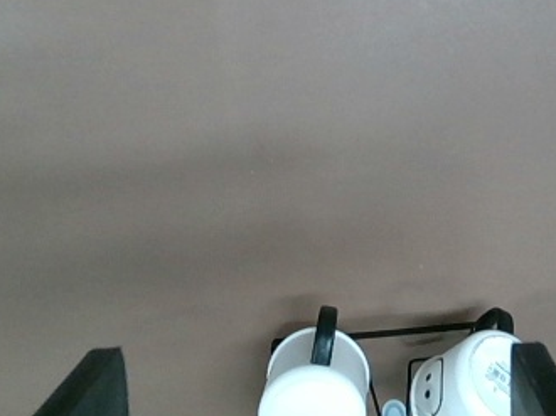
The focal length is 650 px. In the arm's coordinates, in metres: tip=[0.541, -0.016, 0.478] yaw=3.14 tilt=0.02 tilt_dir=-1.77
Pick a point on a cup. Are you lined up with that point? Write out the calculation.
Cup: at (312, 410)
Where the gripper would land: (345, 134)
Gap right in the image: about -0.029 m
Gap up in the image: about -0.207 m
Image right, in the arm's axes = (cos(yaw), sin(yaw)) = (cos(3.14), sin(3.14)) = (-1.000, 0.002)
Image up, in the arm's axes = (-sin(yaw), cos(yaw)) = (-0.002, -1.000)
Move = gap right * image right + gap up * image up = -0.029 * (-1.000, 0.002) + (-0.207) * (-0.002, -1.000) = (0.029, 0.207) m
Goal = tip + move = (0.541, -0.016) + (0.029, 0.207) = (0.570, 0.191) m
Length of the move = sqrt(0.029^2 + 0.207^2) = 0.209 m
Lined up (within 0.02 m)? 0.209 >= 0.02, so no
